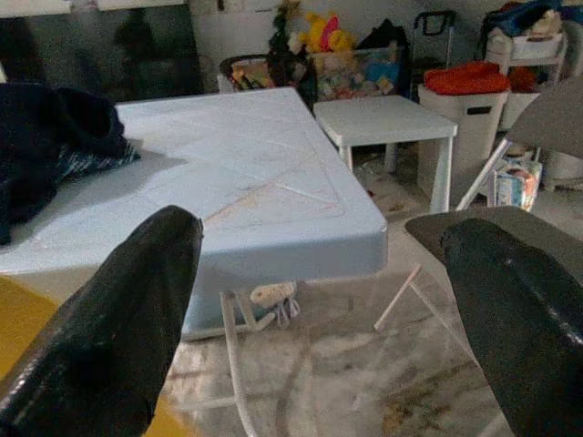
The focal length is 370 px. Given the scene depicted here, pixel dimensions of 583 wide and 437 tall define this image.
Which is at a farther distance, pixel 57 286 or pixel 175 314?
pixel 57 286

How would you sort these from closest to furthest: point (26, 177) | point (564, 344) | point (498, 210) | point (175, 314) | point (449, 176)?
point (564, 344) < point (175, 314) < point (26, 177) < point (498, 210) < point (449, 176)

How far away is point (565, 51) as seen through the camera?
1480mm

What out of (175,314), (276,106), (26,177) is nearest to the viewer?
(175,314)

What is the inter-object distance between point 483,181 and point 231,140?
0.690 meters

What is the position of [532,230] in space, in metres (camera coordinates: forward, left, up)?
(0.876, -0.573, -0.036)

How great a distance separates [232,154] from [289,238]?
0.252 metres

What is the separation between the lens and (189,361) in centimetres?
111.1

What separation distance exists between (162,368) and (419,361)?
109.7 cm

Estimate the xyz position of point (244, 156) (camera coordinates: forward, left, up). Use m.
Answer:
(0.506, 0.063, 0.081)

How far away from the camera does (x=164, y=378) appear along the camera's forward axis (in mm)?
82

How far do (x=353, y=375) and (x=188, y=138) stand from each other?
2.531 ft

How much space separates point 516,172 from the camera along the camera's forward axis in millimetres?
1500

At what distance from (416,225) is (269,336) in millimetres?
587

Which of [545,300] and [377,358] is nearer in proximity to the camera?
[545,300]

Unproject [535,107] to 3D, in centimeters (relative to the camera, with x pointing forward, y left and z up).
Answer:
(87.3, -57.8, 25.5)

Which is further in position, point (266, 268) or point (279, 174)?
point (279, 174)

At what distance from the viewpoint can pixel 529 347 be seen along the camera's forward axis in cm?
6.7

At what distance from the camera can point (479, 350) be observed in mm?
85

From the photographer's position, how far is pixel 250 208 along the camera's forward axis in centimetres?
36.1

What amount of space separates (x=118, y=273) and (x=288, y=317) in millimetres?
1183

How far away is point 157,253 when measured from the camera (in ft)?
0.237

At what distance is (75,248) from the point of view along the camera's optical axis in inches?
12.30
